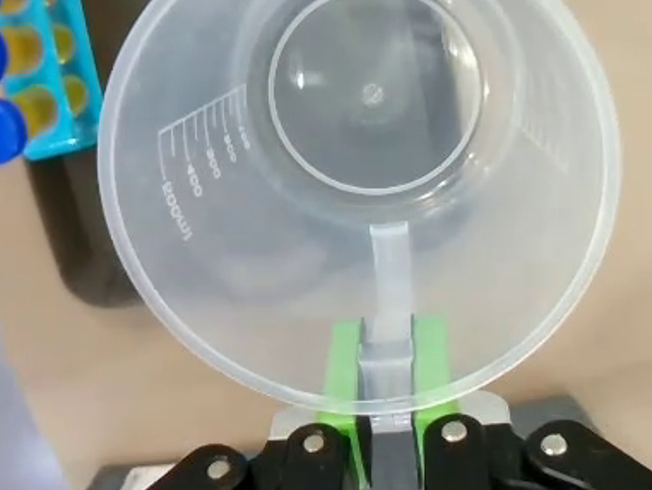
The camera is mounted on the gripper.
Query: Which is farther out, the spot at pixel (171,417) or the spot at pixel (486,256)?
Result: the spot at pixel (171,417)
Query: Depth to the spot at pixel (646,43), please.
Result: 15.3 inches
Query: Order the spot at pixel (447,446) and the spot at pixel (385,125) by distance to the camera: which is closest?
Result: the spot at pixel (447,446)
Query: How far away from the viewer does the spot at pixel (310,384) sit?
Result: 4.7 inches
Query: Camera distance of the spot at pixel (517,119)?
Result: 6.3 inches
